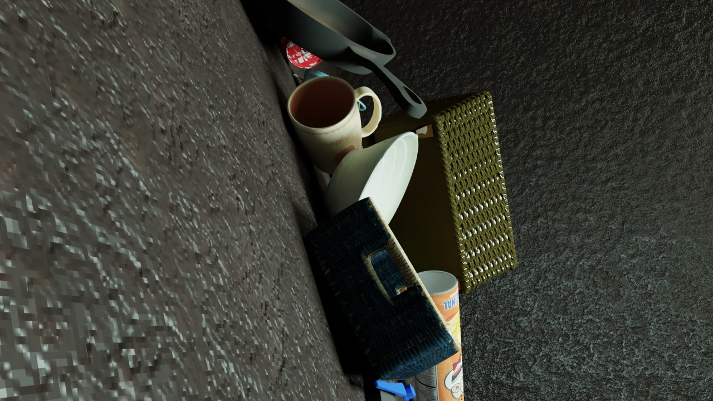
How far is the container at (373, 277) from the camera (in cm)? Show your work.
Opposite edges: (333, 215), (423, 371)
Real span ≈ 17.7 cm
Span in pixels = sqrt((423 - 333)^2 + (371 - 215)^2) = 180 px
Focal length ≈ 510 px
Distance = focal length * real span / span in pixels = 510 * 17.7 / 180 = 50.1 cm
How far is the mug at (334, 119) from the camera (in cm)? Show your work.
Opposite edges: (306, 152), (373, 91)
Real span ≈ 11.2 cm
Span in pixels = sqrt((373 - 306)^2 + (152 - 91)^2) = 91 px
Distance = focal length * real span / span in pixels = 510 * 11.2 / 91 = 62.8 cm
